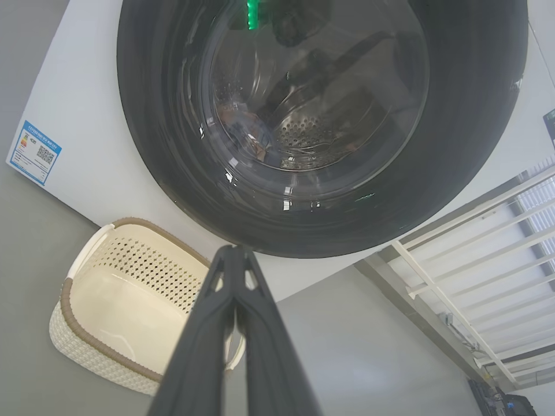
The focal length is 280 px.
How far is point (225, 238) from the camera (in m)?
0.452
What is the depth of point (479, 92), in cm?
29.4
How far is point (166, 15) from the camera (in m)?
0.310
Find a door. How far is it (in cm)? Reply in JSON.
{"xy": [162, 145], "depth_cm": 39.1}
